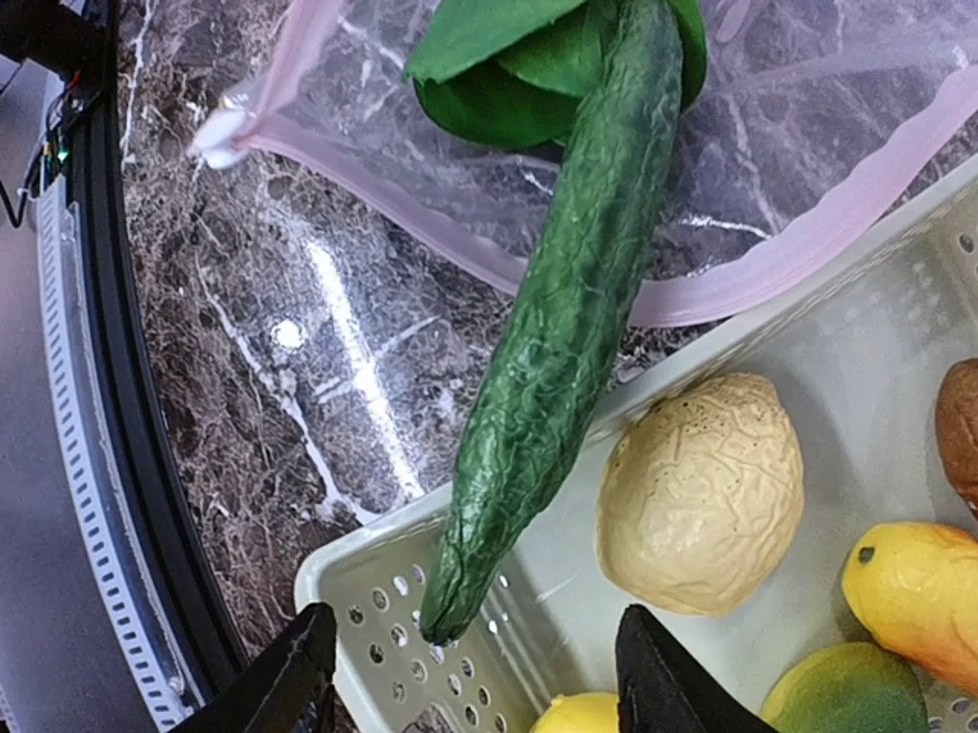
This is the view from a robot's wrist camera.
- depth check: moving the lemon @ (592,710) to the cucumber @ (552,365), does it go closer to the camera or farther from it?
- Closer
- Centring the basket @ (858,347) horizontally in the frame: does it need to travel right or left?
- Left
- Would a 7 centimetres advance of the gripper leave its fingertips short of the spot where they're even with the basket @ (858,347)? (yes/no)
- Yes
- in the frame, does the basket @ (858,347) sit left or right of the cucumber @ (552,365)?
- Right
